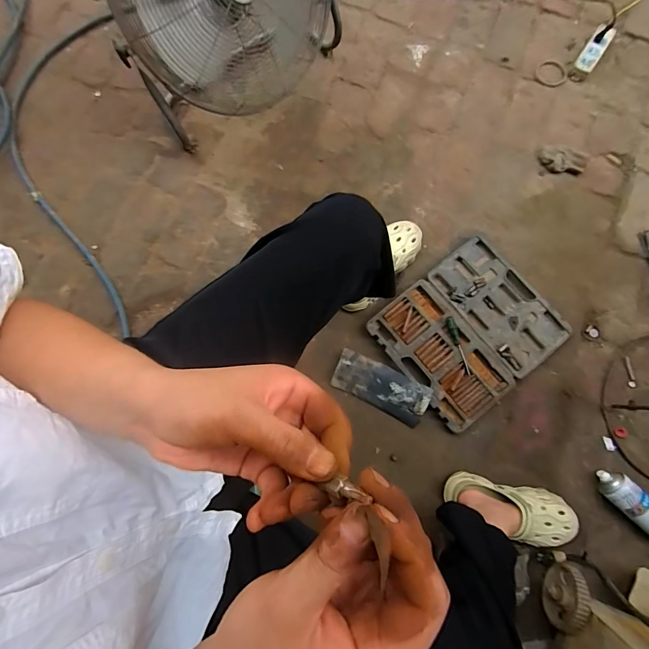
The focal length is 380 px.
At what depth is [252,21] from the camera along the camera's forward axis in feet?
3.436

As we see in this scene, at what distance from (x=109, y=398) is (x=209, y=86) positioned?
1.132 meters

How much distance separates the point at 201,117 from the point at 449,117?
704 mm

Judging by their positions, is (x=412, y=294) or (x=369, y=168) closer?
(x=412, y=294)

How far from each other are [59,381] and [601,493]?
3.443 feet

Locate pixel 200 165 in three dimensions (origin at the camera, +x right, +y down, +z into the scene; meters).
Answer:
(-0.340, -0.439, 1.047)

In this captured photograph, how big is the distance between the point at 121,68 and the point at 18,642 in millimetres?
1317

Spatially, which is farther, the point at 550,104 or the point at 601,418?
the point at 550,104

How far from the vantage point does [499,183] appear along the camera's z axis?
104.1 centimetres

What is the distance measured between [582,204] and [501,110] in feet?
1.151

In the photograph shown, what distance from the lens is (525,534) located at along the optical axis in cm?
74.5

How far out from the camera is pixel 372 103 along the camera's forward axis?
108.6 centimetres

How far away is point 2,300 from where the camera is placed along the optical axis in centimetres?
28.0

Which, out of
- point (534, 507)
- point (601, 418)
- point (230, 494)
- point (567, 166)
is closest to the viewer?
point (230, 494)

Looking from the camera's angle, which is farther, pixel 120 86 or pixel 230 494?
pixel 120 86

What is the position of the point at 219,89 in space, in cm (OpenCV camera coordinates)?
(-30.0, -67.3, 108.7)

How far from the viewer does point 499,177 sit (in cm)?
104.3

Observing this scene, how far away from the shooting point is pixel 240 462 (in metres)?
0.236

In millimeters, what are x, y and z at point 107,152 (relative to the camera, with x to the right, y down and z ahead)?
(-601, -477, 1053)

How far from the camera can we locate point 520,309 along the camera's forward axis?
937mm

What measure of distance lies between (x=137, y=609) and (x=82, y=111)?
127.1cm

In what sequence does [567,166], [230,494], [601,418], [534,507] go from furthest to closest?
[567,166] → [601,418] → [534,507] → [230,494]

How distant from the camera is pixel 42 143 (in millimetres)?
1043
